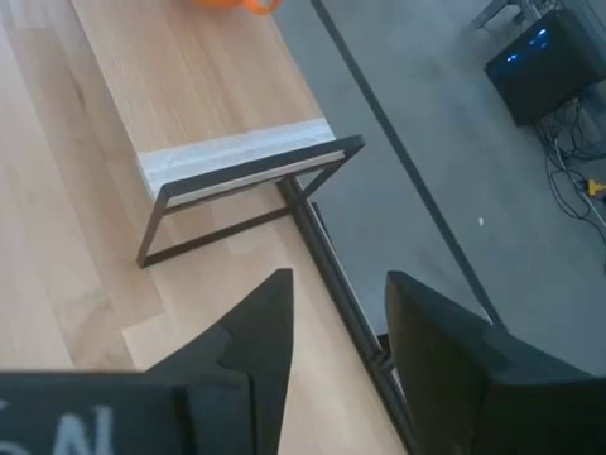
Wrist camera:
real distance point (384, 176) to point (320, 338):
1.41 metres
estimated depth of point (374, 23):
2.21 metres
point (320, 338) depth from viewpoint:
0.49 metres
